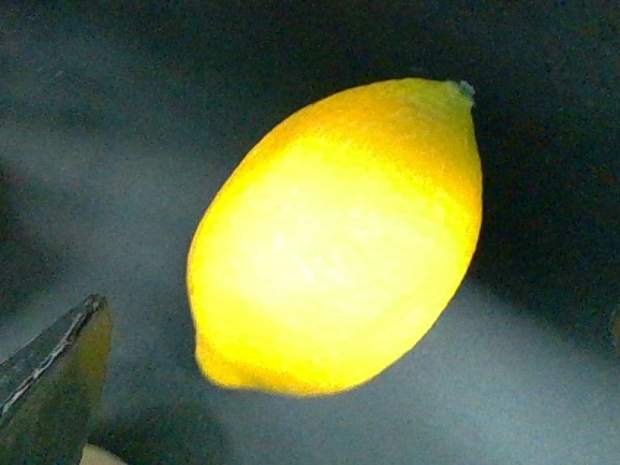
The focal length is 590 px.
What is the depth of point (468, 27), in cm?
21.5
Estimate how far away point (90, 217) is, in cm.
19.1
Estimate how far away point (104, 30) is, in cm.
20.8
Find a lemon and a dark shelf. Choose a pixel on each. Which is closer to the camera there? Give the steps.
Lemon: at (339, 239), depth ~ 12.1 cm
Dark shelf: at (603, 5), depth ~ 22.0 cm
Compare the depths: 12.1 < 22.0
Closer: lemon
